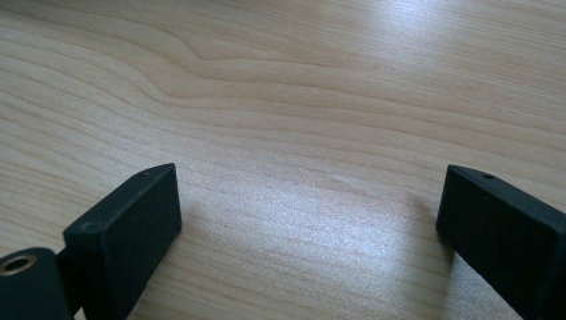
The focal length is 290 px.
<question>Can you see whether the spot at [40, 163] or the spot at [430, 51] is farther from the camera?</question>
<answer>The spot at [430, 51].</answer>
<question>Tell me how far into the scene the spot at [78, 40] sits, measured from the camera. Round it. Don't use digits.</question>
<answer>Sixteen centimetres.</answer>
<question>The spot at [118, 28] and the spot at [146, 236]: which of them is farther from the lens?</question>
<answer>The spot at [118, 28].</answer>
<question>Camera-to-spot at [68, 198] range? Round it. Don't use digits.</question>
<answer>Eleven centimetres.</answer>
